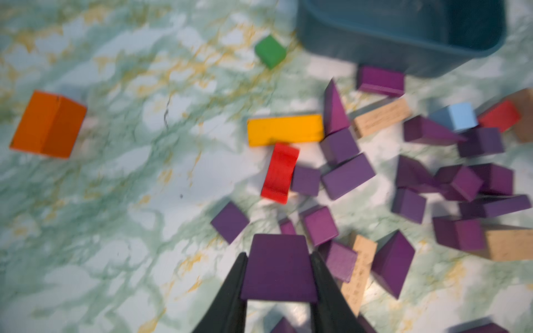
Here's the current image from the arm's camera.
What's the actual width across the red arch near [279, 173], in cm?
About 2.8 centimeters.
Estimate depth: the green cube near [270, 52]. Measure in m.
About 0.236 meters.
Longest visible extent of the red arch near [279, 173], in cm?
About 5.8 centimeters.
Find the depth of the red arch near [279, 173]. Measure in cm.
About 21.3 centimeters.
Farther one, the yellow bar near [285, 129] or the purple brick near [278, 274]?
The yellow bar.
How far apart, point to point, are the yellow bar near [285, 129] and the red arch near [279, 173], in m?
About 0.048 meters.
